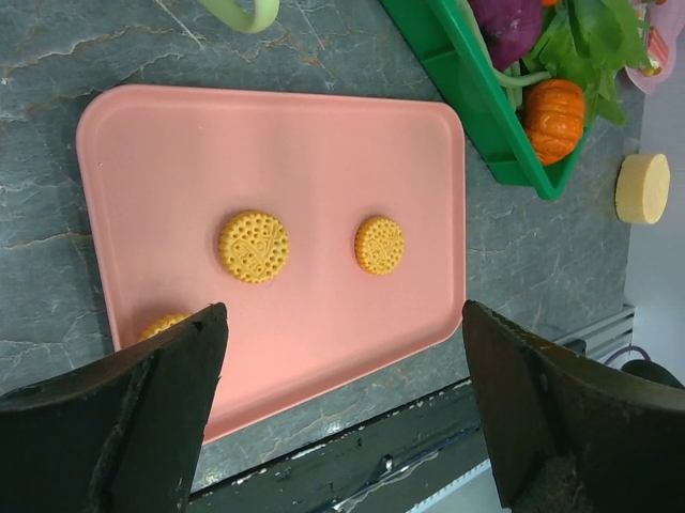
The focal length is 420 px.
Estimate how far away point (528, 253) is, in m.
0.505
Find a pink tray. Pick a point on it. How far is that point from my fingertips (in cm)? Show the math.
Where the fingertips would meet: pixel (343, 313), depth ≈ 14.9 cm
Pink tray: pixel (320, 139), depth ≈ 30.6 cm
Ahead = object depth - fingertip depth = 30.6 - 14.9 = 15.7 cm
Right of the fingertips ≈ -1.9 cm
Down from the fingertips ≈ -10.6 cm
Distance = √(ahead² + right² + down²) = √(15.7² + (-1.9)² + (-10.6)²) = 19.0 cm
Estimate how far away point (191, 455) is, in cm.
11.5
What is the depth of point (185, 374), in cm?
11.2
